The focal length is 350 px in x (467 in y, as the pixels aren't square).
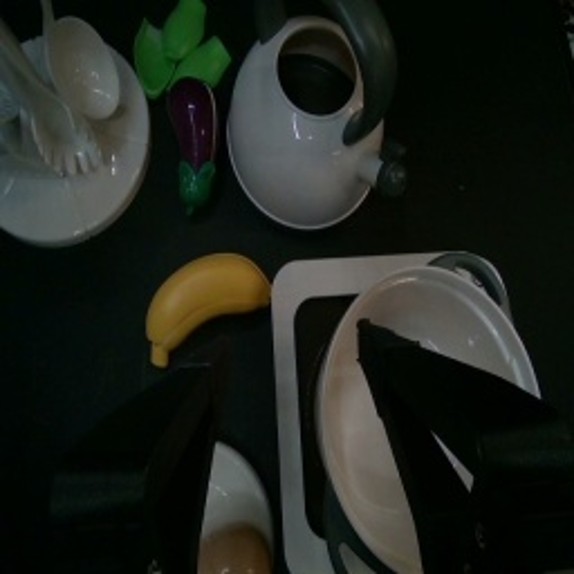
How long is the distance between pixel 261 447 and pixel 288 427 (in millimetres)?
21

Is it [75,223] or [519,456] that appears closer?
[519,456]

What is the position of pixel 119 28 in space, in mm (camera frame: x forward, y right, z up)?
(278, -134, 157)

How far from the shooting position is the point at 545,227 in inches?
11.53

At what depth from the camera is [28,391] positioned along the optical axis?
223mm

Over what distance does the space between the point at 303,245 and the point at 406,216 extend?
86 mm

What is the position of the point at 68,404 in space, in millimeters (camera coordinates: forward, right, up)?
(225, -142, -56)

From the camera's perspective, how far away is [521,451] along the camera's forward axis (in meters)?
0.07

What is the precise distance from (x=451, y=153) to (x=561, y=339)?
14.2 cm

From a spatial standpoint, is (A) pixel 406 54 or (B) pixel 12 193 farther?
(A) pixel 406 54

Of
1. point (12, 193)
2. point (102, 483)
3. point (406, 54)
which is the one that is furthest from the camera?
point (406, 54)

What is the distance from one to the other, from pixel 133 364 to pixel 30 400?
0.07 meters

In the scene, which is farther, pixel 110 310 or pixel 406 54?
pixel 406 54

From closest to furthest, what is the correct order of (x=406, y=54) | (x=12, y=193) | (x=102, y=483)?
(x=102, y=483) → (x=12, y=193) → (x=406, y=54)

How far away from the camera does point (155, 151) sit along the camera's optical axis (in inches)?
10.33

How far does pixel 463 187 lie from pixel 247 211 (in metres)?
0.18

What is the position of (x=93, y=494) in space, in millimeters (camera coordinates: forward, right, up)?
(69, -39, -30)

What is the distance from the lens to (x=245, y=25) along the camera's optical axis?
0.956ft

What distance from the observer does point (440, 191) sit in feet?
0.94

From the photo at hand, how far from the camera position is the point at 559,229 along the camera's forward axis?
294 mm

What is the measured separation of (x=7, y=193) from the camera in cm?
23.5

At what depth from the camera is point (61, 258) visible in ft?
0.79

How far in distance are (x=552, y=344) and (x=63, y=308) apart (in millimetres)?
363
